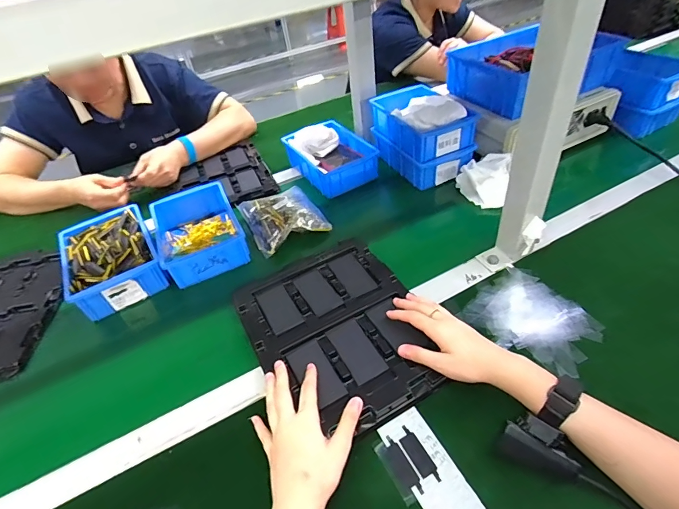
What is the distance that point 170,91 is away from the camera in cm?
97.3

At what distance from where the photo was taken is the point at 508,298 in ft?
1.89

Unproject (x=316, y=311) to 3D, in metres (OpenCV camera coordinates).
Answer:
(-0.032, 0.080, 0.551)

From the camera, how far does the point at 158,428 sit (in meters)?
0.48

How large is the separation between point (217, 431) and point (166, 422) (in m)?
0.10

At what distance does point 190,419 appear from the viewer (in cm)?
48.4

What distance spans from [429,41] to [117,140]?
3.042ft

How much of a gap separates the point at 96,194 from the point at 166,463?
1.779 ft

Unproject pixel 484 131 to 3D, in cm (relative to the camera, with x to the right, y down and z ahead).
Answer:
(31.3, -26.5, 82.8)

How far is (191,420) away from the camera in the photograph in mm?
483

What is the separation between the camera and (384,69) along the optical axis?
48.39 inches

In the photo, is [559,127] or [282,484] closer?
[282,484]

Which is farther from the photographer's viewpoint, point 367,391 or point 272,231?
point 272,231

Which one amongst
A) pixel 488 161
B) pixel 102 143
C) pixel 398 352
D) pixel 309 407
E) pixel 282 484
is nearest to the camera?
pixel 282 484

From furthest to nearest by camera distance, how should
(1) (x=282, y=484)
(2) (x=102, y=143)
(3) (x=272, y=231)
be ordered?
(2) (x=102, y=143) > (3) (x=272, y=231) > (1) (x=282, y=484)

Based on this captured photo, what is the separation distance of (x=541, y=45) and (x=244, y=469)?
640 mm

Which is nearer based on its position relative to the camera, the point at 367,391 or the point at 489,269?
the point at 367,391

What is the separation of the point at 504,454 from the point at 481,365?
90 millimetres

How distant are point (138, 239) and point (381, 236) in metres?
0.53

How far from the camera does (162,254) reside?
24.79 inches

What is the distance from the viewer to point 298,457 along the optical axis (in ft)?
1.25

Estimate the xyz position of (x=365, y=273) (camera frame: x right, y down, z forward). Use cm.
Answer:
(4.0, 2.9, 59.2)

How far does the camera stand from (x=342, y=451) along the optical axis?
390mm
